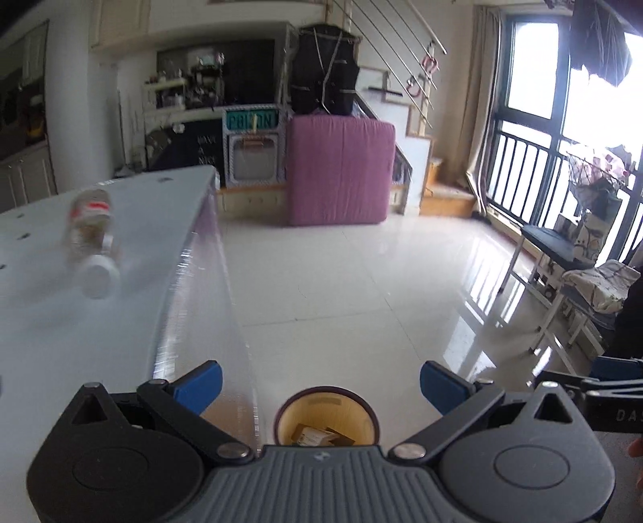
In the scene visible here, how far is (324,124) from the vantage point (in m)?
1.704

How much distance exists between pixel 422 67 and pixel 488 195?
1.463 metres

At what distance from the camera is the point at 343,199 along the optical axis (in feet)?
6.609

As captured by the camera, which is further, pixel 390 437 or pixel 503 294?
pixel 503 294

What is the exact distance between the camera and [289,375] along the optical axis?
1088 mm

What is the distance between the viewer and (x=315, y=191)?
6.350ft

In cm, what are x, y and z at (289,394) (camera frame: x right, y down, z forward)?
(-11.1, 35.7, 101.7)

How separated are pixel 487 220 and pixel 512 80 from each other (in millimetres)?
1497

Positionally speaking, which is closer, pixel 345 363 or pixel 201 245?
pixel 201 245

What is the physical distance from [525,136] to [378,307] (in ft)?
7.113

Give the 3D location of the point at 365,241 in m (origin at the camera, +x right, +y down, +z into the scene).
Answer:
(0.299, -0.354, 1.990)

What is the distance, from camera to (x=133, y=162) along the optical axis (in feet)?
6.694

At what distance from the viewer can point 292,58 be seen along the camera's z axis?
1.510 m

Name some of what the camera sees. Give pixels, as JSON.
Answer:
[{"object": "clear bottle", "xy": [93, 237]}, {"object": "white table", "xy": [48, 342]}]

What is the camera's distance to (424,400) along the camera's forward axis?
3.329ft

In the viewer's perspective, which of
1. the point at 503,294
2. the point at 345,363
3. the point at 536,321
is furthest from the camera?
the point at 503,294

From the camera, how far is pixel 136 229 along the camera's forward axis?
1.045 ft

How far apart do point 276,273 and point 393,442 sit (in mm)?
1064
